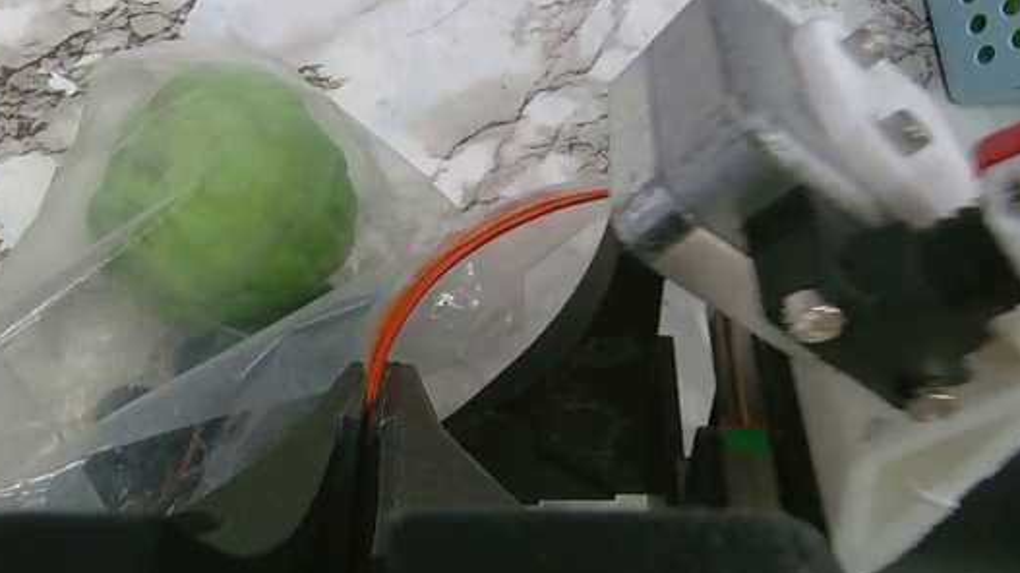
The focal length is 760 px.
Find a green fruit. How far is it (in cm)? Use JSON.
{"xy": [240, 177], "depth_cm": 18.6}
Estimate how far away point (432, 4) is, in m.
0.286
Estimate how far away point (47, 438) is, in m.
0.218
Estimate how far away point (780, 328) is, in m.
0.087
